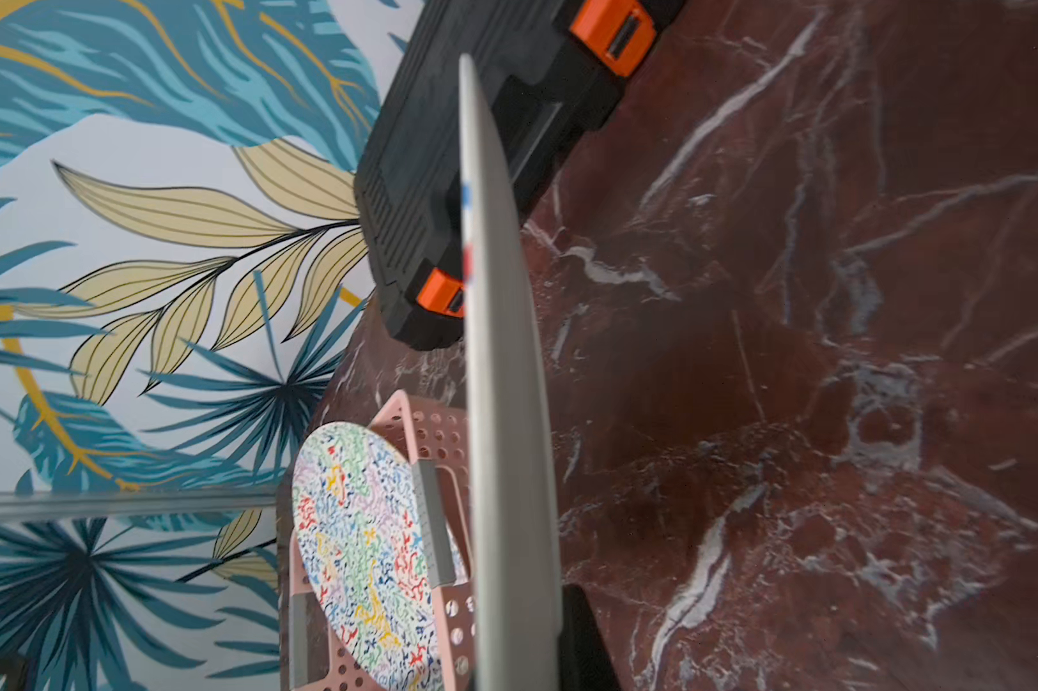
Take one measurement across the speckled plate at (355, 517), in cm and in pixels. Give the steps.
Real span ≈ 25.4 cm
Opposite edges: (341, 423), (383, 687)
Apparent span = √((383 − 341)² + (687 − 423)²) = 267 px
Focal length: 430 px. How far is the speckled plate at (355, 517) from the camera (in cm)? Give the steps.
Distance = focal length × real span ÷ apparent span = 430 × 25.4 ÷ 267 = 40.9 cm
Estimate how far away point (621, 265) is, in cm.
30.3
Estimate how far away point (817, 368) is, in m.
0.205
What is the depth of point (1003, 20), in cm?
17.7
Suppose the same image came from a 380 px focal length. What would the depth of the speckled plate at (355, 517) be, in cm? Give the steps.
Distance = focal length × real span ÷ apparent span = 380 × 25.4 ÷ 267 = 36.1 cm
